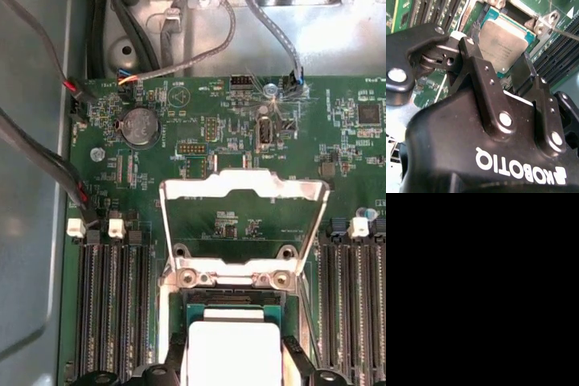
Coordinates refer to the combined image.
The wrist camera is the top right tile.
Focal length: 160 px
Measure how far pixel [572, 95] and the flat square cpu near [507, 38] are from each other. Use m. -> 0.094 m
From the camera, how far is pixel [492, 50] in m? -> 0.135 m
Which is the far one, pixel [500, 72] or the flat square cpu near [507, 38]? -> Pixel [500, 72]
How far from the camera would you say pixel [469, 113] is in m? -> 0.063 m
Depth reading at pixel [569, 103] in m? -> 0.101 m
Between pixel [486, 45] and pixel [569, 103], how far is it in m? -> 0.076 m
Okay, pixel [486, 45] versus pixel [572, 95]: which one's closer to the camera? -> Pixel [486, 45]
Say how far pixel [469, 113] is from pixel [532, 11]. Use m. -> 0.107 m
